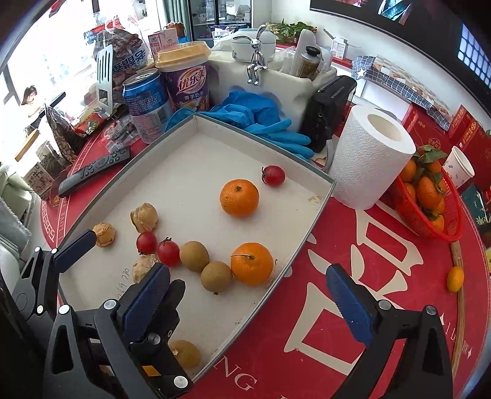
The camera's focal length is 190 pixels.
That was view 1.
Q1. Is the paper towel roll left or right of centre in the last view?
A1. right

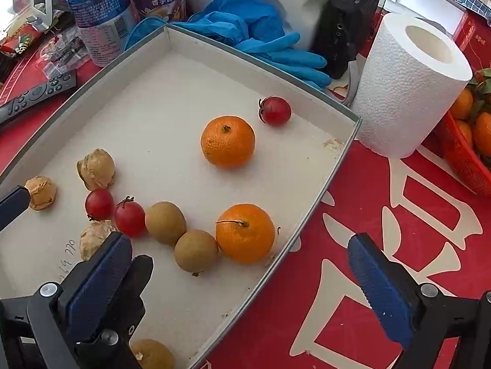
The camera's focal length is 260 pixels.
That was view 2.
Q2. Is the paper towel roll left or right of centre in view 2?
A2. right

